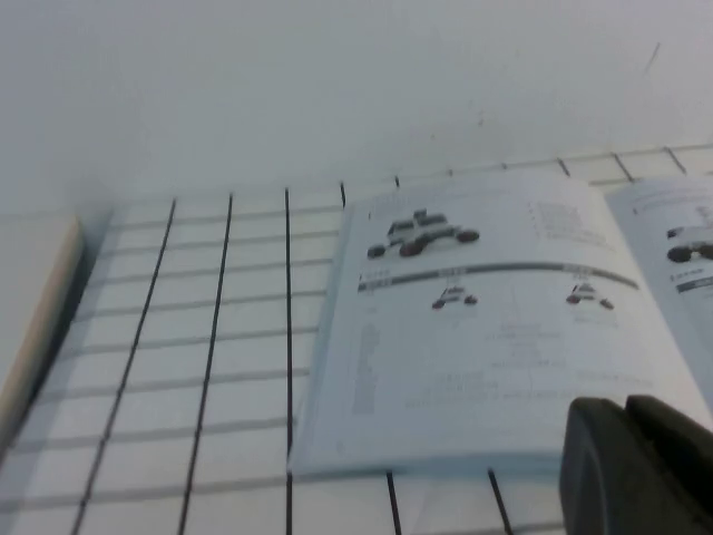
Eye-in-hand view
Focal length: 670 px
| depth order the point at <178, 395> vs the point at <614, 230> - farther | point at <614, 230> |
| lens-to-point at <511, 159> distance (millimeters) | 585 |
| depth at the point at <480, 123> (millimeters) | 565 |
| 3D distance between the point at <655, 23> and the point at <178, 395> (millimeters) | 446 |
| dist the point at <480, 123> to the point at <195, 470> (millimeters) | 369 |
| depth order the point at <655, 23> vs the point at <195, 470> - farther | point at <655, 23> |
| the point at <54, 168> z-depth (millimeters) | 564 |
| line length the point at <511, 159> to the point at <54, 168> (millimeters) | 387 |
